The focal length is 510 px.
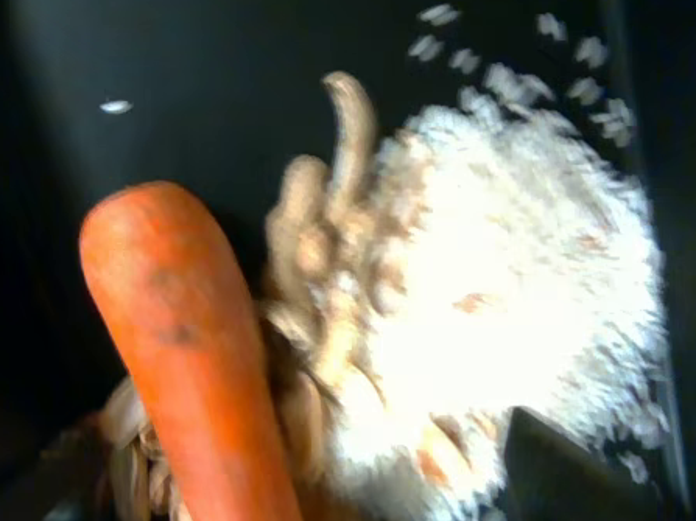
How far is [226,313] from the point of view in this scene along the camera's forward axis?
0.104 metres

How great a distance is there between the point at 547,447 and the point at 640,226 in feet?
0.330

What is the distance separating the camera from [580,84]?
0.146 metres

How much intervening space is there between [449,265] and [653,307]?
0.073m

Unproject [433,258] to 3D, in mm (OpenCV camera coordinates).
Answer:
(22, 0, 132)

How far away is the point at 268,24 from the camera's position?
5.00 inches

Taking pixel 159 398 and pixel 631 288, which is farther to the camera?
pixel 631 288

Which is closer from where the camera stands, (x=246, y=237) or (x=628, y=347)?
(x=246, y=237)

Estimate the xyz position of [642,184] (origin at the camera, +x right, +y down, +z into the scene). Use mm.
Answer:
(85, -22, 153)

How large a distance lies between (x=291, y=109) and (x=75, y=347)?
0.279ft

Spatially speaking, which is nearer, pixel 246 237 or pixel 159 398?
pixel 159 398

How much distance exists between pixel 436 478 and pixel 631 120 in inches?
4.59

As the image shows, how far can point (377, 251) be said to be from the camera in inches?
5.10

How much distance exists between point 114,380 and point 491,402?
4.11 inches

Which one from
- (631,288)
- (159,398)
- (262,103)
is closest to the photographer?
(159,398)

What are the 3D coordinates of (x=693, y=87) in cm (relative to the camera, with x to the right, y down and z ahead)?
(8.7, -4.3, 13.3)

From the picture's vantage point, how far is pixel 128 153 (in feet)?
0.409

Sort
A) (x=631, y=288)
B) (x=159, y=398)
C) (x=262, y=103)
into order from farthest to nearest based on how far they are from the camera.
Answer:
(x=631, y=288) → (x=262, y=103) → (x=159, y=398)

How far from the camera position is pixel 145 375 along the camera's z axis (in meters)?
0.102

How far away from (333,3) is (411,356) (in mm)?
93

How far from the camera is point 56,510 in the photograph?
0.239 feet

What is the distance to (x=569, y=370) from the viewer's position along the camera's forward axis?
0.154 m

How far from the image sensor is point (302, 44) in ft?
0.425
